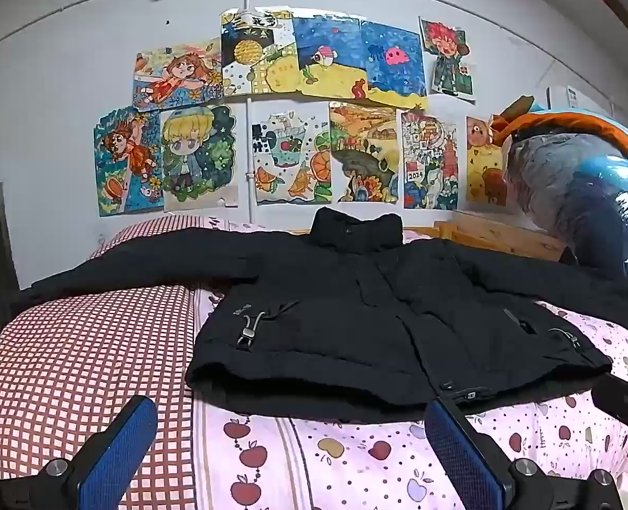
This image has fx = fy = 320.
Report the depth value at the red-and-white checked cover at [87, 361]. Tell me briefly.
That's 23.8 cm.
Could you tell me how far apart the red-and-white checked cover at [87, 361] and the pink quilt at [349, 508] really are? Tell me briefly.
About 26.1 cm, straight-line.
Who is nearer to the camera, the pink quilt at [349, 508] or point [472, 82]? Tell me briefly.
Looks like the pink quilt at [349, 508].
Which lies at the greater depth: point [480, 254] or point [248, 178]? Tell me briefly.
Probably point [248, 178].
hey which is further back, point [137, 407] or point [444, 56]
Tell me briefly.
Point [444, 56], by depth.
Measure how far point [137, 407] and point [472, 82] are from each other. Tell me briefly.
Roughly 153.5 cm in a straight line.
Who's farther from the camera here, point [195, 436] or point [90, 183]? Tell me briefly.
I think point [90, 183].
